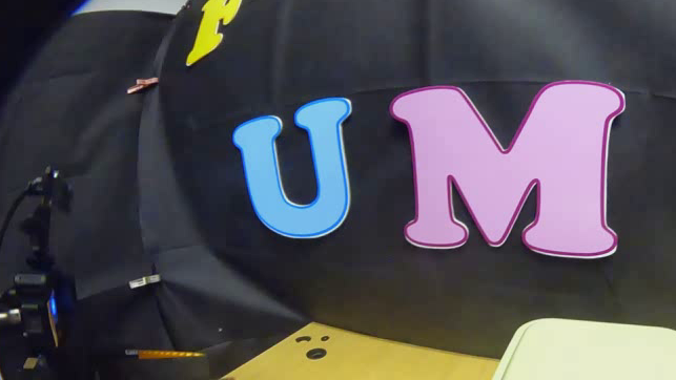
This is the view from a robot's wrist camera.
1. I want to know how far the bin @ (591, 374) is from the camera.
174 millimeters.
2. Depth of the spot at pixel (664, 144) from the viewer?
294 millimeters.
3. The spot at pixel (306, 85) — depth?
640 millimeters.
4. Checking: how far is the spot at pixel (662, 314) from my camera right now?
318 millimeters.
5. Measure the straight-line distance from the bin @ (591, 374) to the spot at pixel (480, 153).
376 millimeters.
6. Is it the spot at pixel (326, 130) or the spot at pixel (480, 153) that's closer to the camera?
The spot at pixel (480, 153).
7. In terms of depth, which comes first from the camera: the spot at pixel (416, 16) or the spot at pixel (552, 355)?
The spot at pixel (552, 355).
